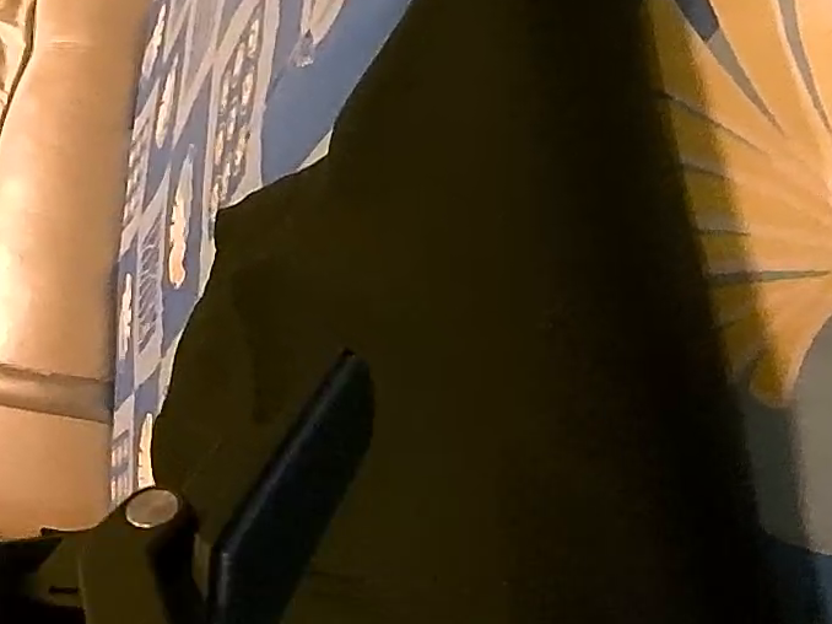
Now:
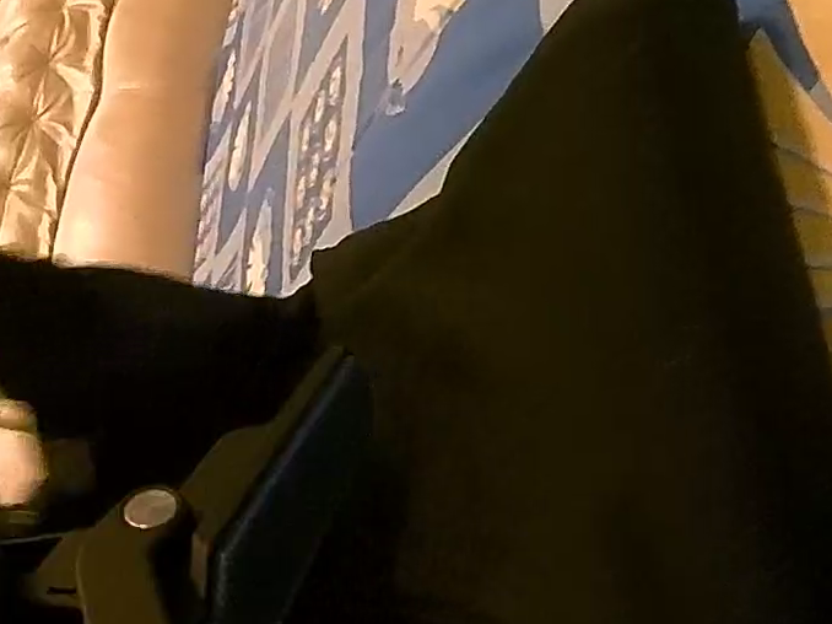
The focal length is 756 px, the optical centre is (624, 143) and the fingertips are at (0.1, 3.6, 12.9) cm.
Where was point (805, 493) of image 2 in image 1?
[688, 476]
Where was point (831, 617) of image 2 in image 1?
[715, 611]
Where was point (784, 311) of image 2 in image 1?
[674, 276]
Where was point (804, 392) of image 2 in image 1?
[696, 366]
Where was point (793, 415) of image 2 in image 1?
[687, 391]
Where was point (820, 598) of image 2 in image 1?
[703, 590]
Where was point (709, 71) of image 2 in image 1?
[600, 16]
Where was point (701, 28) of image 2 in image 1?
out of view
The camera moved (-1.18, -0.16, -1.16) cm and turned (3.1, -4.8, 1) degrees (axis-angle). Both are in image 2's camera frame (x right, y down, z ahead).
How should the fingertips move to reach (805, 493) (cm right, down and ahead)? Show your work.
In image 1: (688, 476)
Lens distortion: too large to triangulate
Estimated depth ≈ 12.7 cm
Right of the camera ≈ 3.4 cm
Down from the camera ≈ 6.5 cm
From the fingertips = (right, down, depth) − fingertips = (3.4, 6.5, 12.7) − (0.1, 3.6, 12.9) = (3.3, 2.9, -0.2) cm
If I closed now, would that point be between the fingertips? no
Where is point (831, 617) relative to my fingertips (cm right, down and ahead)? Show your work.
In image 1: (715, 611)
Lens distortion: too large to triangulate
Estimated depth ≈ 11.4 cm
Right of the camera ≈ 3.8 cm
Down from the camera ≈ 8.6 cm
From the fingertips = (right, down, depth) − fingertips = (3.8, 8.6, 11.4) − (0.1, 3.6, 12.9) = (3.7, 5.0, -1.5) cm
If I closed now, would that point be between the fingertips? no
